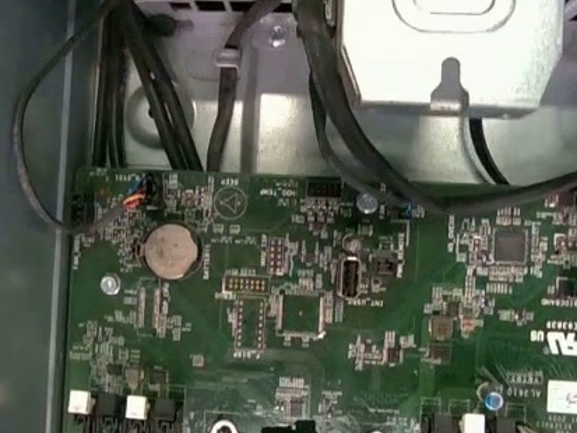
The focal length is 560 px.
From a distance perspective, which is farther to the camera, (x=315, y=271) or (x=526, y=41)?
(x=315, y=271)

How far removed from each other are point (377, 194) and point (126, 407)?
0.116 metres

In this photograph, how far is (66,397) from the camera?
205mm

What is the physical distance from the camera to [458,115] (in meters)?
0.132

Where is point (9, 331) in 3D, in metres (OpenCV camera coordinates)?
(-0.088, 0.037, 0.170)

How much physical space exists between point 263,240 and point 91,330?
74 millimetres

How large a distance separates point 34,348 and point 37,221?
0.044m

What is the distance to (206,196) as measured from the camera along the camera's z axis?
0.679 ft

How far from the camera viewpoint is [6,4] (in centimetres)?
15.9

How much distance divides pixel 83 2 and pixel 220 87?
6.0 centimetres

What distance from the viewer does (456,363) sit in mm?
203

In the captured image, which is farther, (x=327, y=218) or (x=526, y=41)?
(x=327, y=218)

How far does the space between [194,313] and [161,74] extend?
0.094 m

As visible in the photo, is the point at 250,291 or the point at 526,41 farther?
the point at 250,291

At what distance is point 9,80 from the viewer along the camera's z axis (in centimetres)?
16.2

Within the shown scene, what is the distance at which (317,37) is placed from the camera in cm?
13.5

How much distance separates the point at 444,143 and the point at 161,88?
0.113 metres

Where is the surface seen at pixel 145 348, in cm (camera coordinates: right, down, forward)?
(-5.4, 5.0, 20.6)

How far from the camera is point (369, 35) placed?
0.408ft

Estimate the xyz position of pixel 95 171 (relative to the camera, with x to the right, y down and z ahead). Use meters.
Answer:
(-0.074, -0.017, 0.209)

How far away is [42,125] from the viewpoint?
18.4cm
